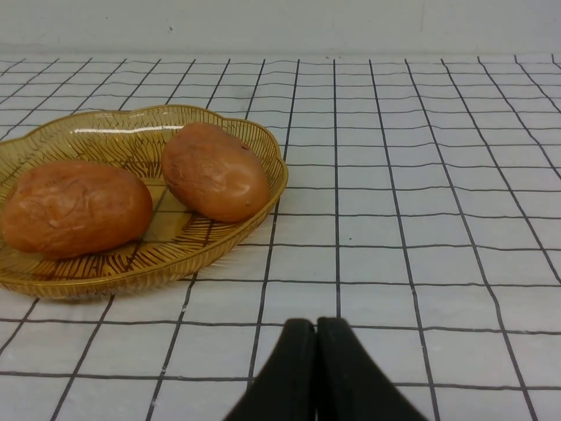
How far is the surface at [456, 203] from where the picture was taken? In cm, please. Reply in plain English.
It's 42.0 cm away.
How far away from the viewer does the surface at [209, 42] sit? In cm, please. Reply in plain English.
About 75.1 cm from the camera.
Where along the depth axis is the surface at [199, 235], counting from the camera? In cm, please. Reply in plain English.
Maybe 39.2 cm.
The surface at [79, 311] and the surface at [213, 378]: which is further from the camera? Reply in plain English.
Looks like the surface at [79, 311].
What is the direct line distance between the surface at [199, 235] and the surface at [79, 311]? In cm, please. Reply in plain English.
It's about 9.8 cm.
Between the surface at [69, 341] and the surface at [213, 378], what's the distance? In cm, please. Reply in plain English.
Best guess: 9.1 cm.
